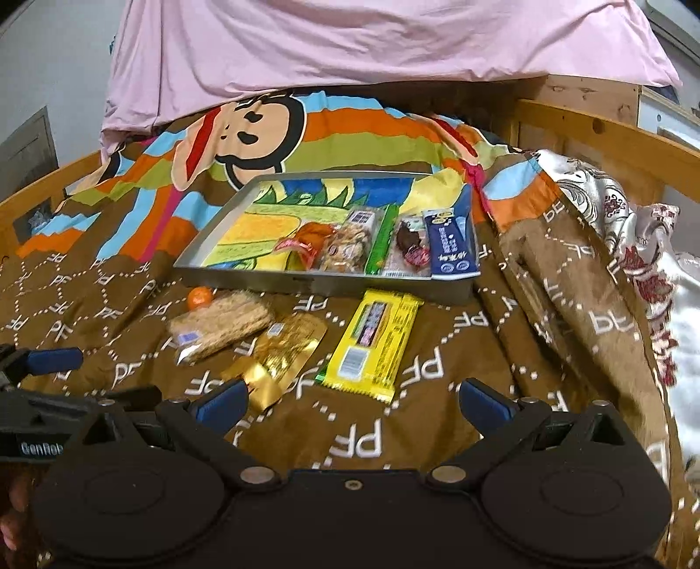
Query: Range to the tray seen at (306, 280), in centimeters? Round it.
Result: 32 centimeters
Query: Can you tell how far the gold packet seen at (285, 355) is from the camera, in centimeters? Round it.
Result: 26 centimeters
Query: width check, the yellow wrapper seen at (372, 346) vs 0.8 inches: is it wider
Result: yes
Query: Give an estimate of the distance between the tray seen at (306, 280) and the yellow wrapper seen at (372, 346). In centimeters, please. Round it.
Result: 11 centimeters
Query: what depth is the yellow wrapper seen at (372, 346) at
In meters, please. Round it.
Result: 0.25 meters
